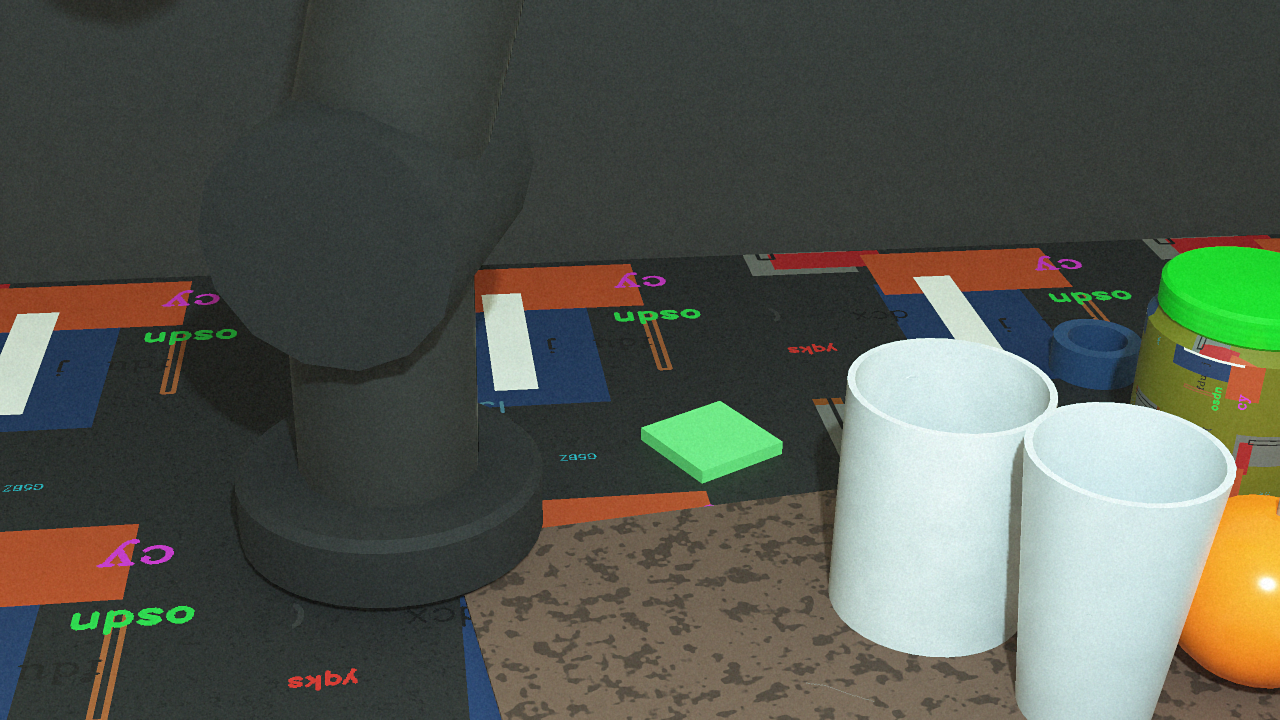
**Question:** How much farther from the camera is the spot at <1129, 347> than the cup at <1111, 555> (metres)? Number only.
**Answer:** 0.310

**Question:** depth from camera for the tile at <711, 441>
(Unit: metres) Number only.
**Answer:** 0.820

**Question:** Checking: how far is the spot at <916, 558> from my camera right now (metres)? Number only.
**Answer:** 0.661

